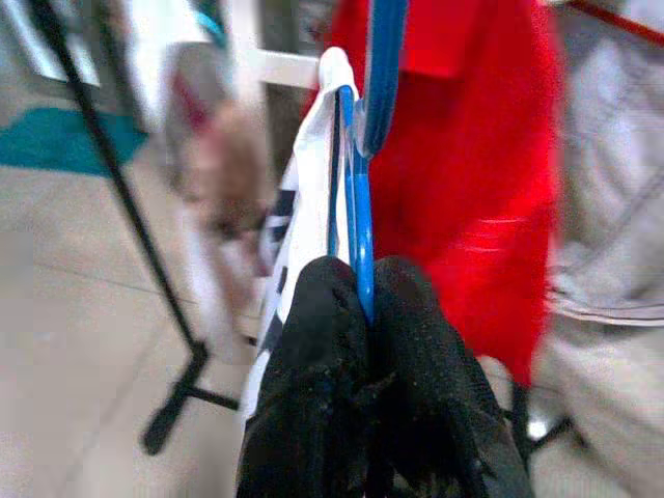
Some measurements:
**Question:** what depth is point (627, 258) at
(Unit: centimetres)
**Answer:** About 30.7 centimetres from the camera.

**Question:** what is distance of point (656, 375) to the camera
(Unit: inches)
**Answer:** Somewhere near 12.5 inches.

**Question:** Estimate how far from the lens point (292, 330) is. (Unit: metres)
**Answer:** It's 0.069 metres away.

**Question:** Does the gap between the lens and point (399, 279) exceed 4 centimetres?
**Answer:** yes

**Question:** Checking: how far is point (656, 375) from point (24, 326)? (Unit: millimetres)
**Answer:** Estimated: 1037 millimetres.

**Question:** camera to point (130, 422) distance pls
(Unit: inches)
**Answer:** It's about 29.0 inches away.

